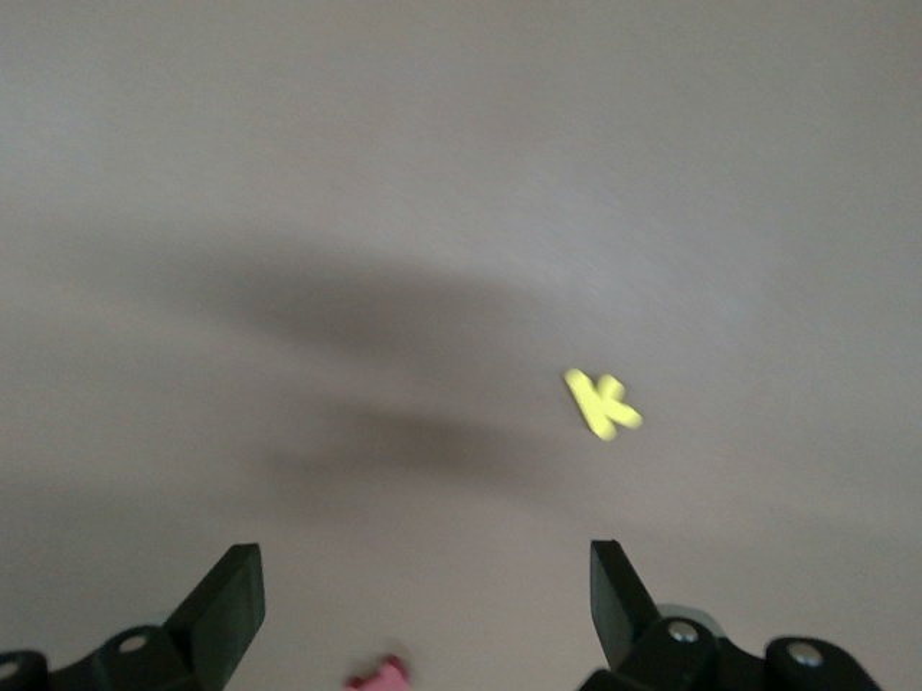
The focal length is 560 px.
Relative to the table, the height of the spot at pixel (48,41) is 0.0 centimeters.
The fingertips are 10.6 centimeters off the table.
